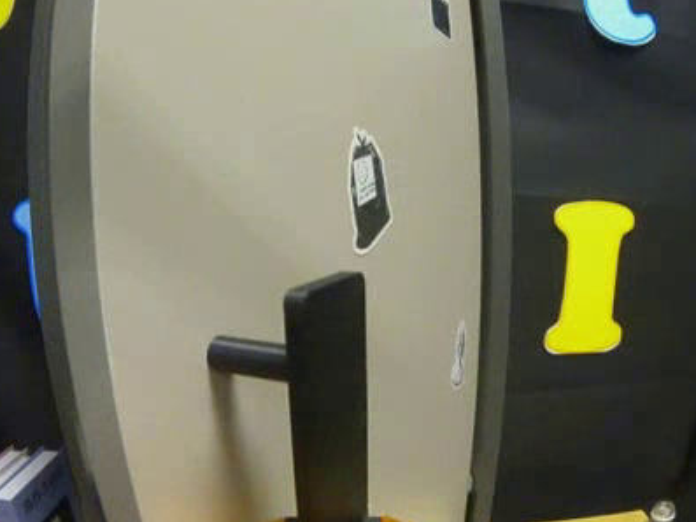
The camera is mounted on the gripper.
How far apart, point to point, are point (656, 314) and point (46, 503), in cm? Around 107.3 centimeters
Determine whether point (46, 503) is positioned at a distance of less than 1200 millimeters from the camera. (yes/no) Yes
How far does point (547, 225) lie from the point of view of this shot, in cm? Around 96.5 centimeters
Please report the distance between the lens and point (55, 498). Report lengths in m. Around 0.615 meters
